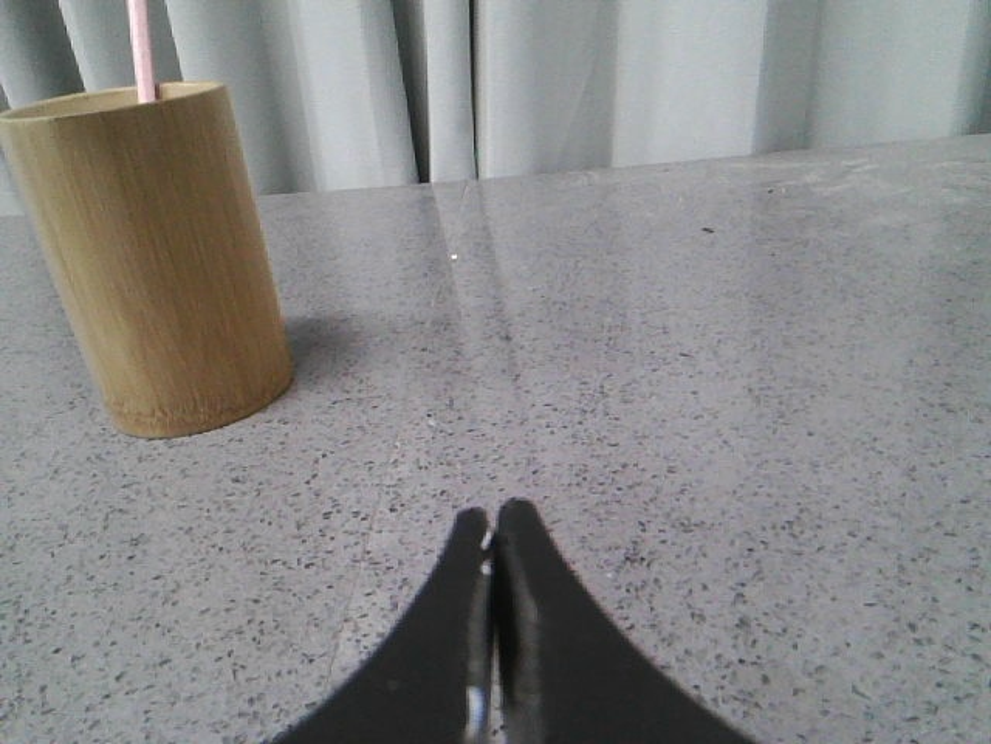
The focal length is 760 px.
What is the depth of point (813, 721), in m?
0.173
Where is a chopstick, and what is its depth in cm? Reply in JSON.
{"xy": [141, 45], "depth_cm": 30.6}
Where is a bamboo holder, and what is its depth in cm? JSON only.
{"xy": [147, 256], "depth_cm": 27.7}
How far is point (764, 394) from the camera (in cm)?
29.9
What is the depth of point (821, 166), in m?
0.593
